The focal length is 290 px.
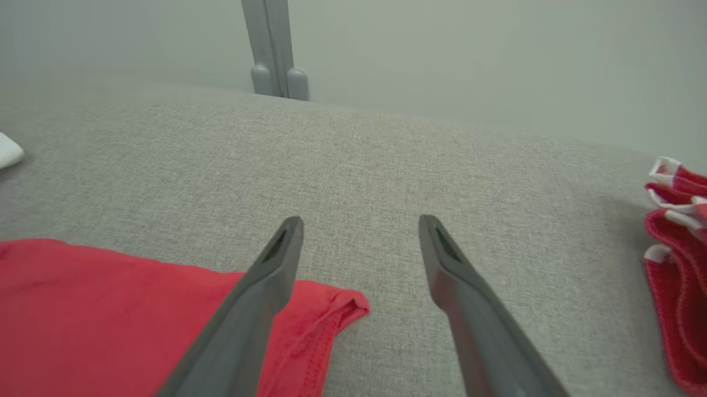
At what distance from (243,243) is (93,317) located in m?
0.078

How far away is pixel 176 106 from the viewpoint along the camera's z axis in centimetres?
25.3

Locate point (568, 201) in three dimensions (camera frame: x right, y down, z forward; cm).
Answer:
(16.6, 0.2, 22.2)

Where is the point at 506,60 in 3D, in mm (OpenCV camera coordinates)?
(259, -235, 488)

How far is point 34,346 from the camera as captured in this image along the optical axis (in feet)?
0.403

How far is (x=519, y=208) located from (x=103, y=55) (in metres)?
0.800

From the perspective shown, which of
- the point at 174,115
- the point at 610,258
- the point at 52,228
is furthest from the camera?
the point at 174,115

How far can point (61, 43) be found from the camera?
55.7 cm

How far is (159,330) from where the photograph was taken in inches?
5.24

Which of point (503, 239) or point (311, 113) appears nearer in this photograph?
point (503, 239)

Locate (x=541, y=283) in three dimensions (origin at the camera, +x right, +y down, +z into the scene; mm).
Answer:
(114, 52, 174)

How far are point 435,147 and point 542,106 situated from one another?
0.430 m

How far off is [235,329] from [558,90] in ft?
2.103

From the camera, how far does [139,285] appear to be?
0.461 feet

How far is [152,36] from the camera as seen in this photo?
529 mm

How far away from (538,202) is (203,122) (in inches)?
10.89

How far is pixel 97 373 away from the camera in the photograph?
0.121 meters

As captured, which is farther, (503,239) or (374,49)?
(374,49)

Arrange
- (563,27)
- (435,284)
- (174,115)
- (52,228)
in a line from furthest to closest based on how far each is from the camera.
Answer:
(563,27), (174,115), (52,228), (435,284)

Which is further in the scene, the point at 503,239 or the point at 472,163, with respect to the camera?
the point at 472,163

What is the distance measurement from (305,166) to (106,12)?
602mm

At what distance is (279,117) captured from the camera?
25.6 centimetres

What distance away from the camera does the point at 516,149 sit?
260mm
